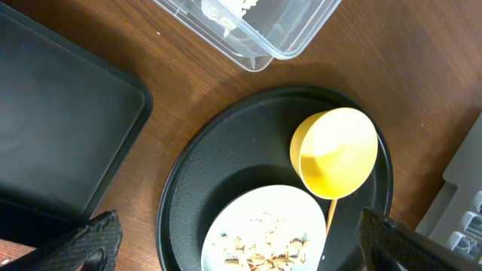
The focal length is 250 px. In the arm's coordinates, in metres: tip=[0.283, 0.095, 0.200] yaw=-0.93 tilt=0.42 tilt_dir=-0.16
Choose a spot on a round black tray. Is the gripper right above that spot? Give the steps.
Round black tray: at (233, 160)
Where the gripper would land: (186, 135)
Gap right in the image: about 0.059 m
Gap up in the image: about -0.035 m
Image right, in the arm's axes = (cos(yaw), sin(yaw)) = (cos(-0.93), sin(-0.93)) = (0.598, -0.802)
Image up, in the arm's axes = (-sin(yaw), cos(yaw)) = (0.802, 0.598)
Move = gap right * image right + gap up * image up = 0.059 * (0.598, -0.802) + (-0.035) * (0.802, 0.598) = (0.007, -0.068) m
New position = tip + move = (0.283, 0.095) + (0.007, -0.068) = (0.290, 0.027) m
Length of the move = sqrt(0.007^2 + (-0.068)^2) = 0.068 m
Lined up (within 0.02 m)? 0.068 >= 0.02, so no
